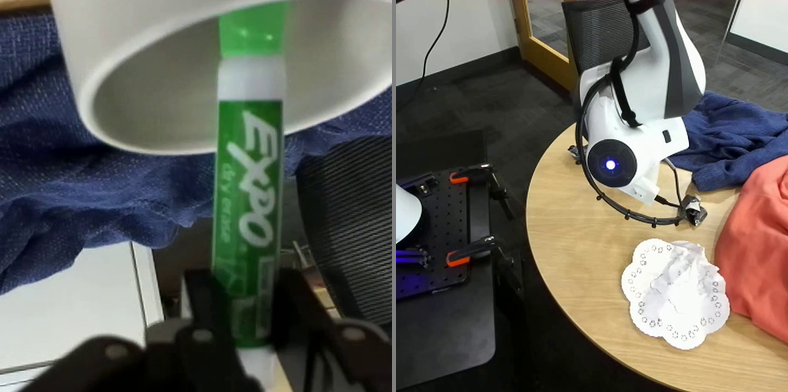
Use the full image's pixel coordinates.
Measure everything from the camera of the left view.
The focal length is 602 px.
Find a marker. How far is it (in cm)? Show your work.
Position in the image: (250, 185)
Edge pixels: (215, 173), (282, 176)
Size in pixels = √((282 - 215)² + (176 - 173)²) = 67 px
Real size ≈ 1.7 cm
Depth = focal length · real size / size in pixels = 602 · 1.7 / 67 = 15.3 cm
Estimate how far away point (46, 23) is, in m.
0.285
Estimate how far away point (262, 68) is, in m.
0.149
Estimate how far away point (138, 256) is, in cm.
313.5
